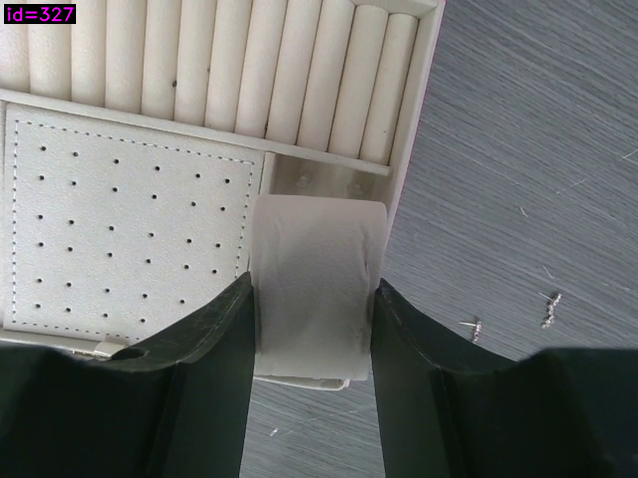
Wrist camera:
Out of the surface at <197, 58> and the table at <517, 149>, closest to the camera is the surface at <197, 58>.
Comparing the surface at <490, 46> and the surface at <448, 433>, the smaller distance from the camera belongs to the surface at <448, 433>.
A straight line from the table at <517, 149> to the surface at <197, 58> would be 19 cm long.
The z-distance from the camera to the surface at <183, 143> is 16 cm.
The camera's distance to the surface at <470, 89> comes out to 22 cm.
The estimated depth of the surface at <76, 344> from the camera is 17 cm.
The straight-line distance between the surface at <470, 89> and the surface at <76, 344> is 24 cm.
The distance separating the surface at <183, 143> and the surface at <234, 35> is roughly 5 cm.
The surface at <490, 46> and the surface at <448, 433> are 22 cm apart.
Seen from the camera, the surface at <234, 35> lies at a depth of 15 cm.
